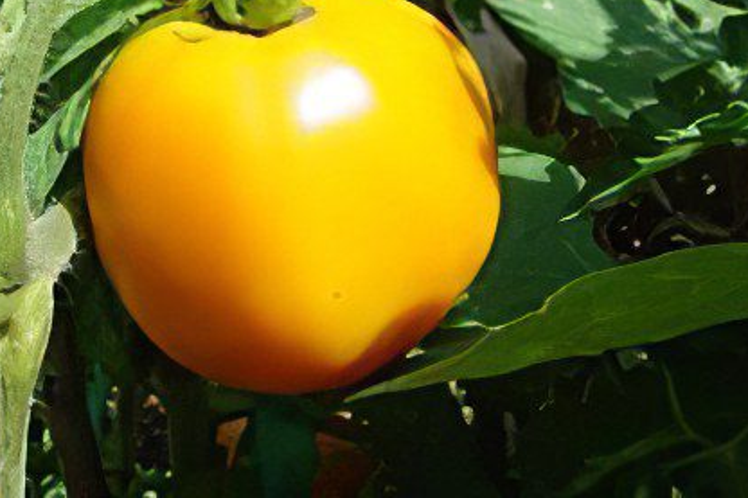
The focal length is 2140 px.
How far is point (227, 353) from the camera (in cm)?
41.7
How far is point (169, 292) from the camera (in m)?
0.411
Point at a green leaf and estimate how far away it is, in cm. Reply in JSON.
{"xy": [603, 38], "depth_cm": 46.9}
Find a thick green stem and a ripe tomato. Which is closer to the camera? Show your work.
Thick green stem: at (24, 87), depth ≈ 36.0 cm
Ripe tomato: at (293, 187), depth ≈ 39.9 cm
Comparison: 36.0 < 39.9
Closer to the camera: thick green stem
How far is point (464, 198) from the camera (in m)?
0.418
